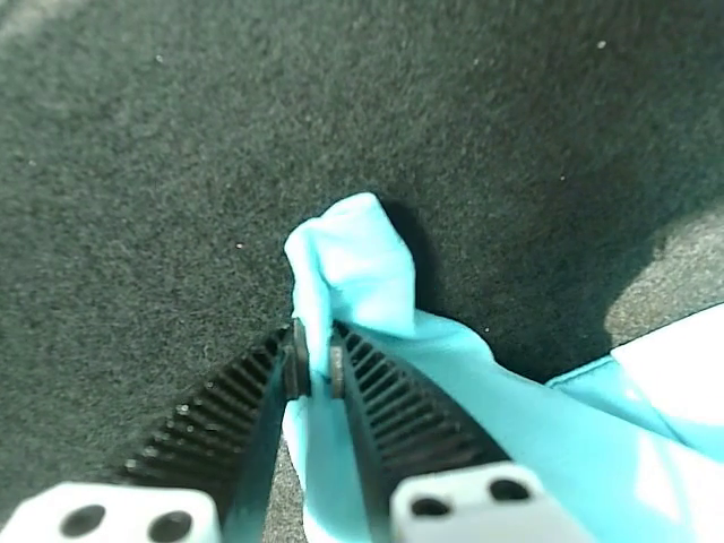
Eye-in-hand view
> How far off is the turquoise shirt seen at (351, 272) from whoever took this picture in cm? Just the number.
13.1
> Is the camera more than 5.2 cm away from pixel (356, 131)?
Yes
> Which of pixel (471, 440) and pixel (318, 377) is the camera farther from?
pixel (318, 377)
